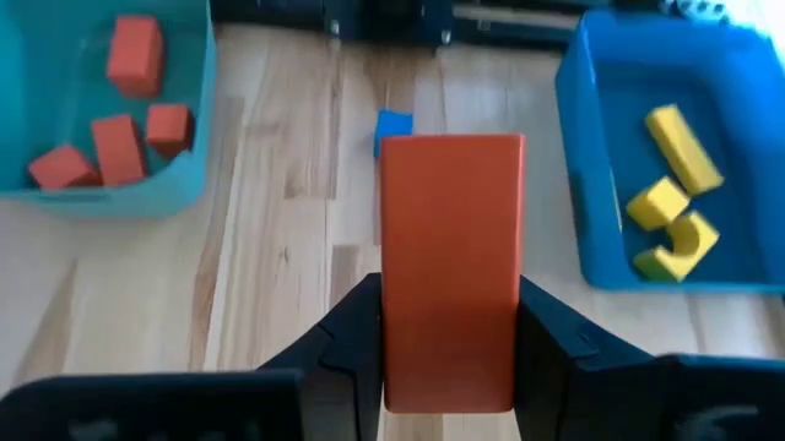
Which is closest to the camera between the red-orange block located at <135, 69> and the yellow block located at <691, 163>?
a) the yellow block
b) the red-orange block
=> b
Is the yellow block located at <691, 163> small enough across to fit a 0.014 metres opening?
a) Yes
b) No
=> b
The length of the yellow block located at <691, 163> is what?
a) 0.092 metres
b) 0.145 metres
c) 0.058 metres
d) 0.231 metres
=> a
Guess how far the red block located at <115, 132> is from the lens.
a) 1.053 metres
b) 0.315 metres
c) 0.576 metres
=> b
